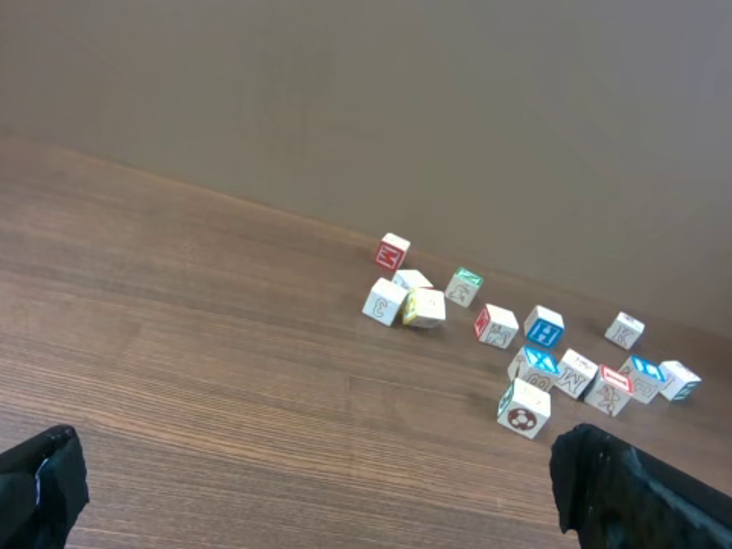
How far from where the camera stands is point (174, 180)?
0.59m

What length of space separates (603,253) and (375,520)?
0.55 meters

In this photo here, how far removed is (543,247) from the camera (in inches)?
27.11

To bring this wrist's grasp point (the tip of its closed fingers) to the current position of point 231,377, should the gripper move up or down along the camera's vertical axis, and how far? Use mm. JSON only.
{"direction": "down", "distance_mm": 39}

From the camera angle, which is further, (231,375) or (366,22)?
(366,22)

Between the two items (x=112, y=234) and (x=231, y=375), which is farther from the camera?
(x=112, y=234)

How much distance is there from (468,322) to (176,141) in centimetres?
40.0

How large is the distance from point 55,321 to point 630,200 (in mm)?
661

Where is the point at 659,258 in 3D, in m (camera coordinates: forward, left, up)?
(0.709, -0.402, 0.022)

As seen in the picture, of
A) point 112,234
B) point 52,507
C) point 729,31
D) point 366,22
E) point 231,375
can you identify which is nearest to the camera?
point 52,507

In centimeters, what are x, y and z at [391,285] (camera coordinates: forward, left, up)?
(48.4, -2.3, -1.1)

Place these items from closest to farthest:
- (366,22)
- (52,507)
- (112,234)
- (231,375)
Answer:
(52,507)
(231,375)
(112,234)
(366,22)

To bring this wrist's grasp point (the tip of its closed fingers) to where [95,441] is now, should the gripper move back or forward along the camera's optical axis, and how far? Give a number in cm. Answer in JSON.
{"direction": "forward", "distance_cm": 17.0}

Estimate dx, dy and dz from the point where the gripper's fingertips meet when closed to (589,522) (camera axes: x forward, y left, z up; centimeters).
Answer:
(-0.4, -4.8, -1.0)

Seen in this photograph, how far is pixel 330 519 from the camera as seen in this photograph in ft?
0.92

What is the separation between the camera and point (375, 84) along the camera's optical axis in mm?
566

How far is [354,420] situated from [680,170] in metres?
0.55

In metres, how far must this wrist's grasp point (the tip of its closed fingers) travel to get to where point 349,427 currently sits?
0.26

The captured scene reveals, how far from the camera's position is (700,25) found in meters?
0.56

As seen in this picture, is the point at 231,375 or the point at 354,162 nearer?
the point at 231,375

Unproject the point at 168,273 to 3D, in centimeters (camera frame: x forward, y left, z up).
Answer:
(42.6, 17.5, 0.1)

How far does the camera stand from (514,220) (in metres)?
0.67

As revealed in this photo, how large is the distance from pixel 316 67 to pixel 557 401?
1.400 ft

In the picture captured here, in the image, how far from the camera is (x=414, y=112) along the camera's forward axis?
0.58 m

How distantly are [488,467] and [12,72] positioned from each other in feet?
2.06

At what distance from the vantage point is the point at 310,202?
0.63m

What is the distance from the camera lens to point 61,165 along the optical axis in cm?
52.5
